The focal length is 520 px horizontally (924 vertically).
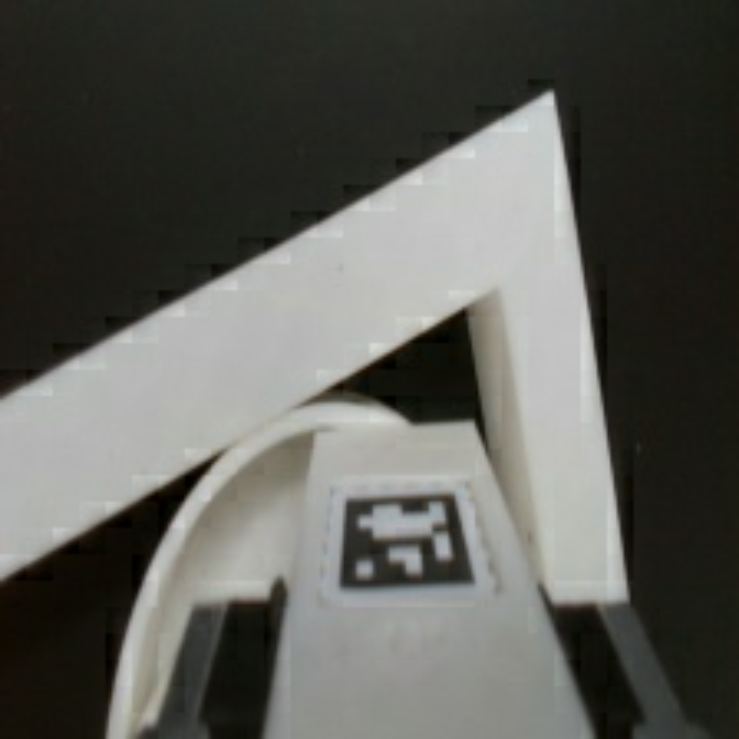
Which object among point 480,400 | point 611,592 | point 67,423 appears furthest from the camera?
point 480,400

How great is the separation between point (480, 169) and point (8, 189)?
0.119m

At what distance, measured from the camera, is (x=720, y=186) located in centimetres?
16.5

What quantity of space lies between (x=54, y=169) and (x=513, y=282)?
11.8 cm

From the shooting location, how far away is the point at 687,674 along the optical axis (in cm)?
17.4

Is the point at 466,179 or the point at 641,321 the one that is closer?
the point at 466,179

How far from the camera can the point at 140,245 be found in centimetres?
14.0

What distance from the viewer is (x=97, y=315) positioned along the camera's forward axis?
13.9 cm

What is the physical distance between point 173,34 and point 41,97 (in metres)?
0.034

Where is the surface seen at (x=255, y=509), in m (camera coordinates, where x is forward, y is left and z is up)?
(0.139, 0.032, -0.022)

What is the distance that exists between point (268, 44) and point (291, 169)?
0.019m

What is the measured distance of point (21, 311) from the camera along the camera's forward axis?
0.136m

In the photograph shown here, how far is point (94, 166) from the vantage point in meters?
0.137

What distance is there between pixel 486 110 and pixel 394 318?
0.180 feet

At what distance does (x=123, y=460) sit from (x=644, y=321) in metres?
0.149

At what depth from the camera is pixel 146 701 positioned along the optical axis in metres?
0.134

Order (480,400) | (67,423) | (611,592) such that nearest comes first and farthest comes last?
(67,423) < (611,592) < (480,400)

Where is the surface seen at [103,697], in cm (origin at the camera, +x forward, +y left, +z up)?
(14.5, 7.5, -5.2)

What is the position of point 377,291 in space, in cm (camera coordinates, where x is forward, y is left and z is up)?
(11.9, -0.1, 0.9)

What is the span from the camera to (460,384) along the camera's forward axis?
0.155 m

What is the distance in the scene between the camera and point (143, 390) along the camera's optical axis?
11.3cm

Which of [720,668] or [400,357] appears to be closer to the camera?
[400,357]
